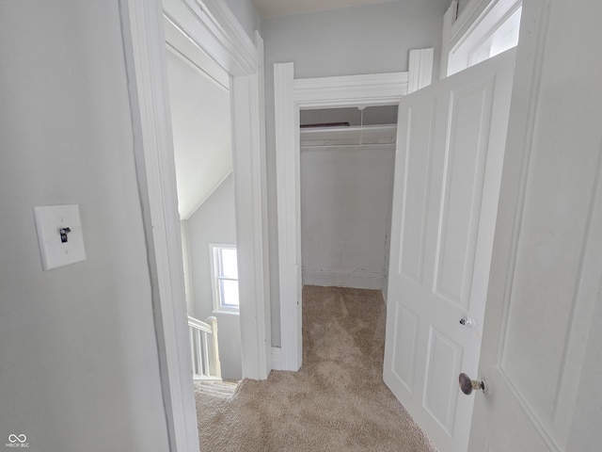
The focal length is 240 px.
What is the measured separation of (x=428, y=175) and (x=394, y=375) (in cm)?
132

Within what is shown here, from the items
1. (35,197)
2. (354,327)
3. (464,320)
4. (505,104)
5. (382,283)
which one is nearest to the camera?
(35,197)

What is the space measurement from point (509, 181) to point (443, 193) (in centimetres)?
59

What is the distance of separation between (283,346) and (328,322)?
90 cm

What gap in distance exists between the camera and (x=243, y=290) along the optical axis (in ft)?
5.41

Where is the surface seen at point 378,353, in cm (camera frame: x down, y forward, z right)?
(109, 209, 66)

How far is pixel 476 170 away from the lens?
40.9 inches

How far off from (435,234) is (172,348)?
1.25 m

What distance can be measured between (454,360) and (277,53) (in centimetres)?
200

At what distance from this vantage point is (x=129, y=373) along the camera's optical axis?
68cm

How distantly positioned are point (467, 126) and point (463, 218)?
0.41m

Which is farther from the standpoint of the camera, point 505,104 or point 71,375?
point 505,104

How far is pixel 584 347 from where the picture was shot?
0.39 m

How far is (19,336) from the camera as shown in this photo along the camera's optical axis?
1.45 ft

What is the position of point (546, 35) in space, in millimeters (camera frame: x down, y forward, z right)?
(-407, 521, 523)

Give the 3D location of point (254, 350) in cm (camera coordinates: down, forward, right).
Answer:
(89, 174, -33)

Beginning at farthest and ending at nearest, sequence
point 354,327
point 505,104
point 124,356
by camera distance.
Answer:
point 354,327 → point 505,104 → point 124,356

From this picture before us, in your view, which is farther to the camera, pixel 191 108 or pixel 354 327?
pixel 354 327

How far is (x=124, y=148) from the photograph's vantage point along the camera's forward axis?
65 centimetres

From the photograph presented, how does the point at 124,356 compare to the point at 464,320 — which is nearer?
the point at 124,356

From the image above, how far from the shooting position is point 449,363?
47.5 inches

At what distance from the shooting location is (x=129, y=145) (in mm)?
659

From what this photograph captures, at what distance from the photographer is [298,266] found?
177 centimetres
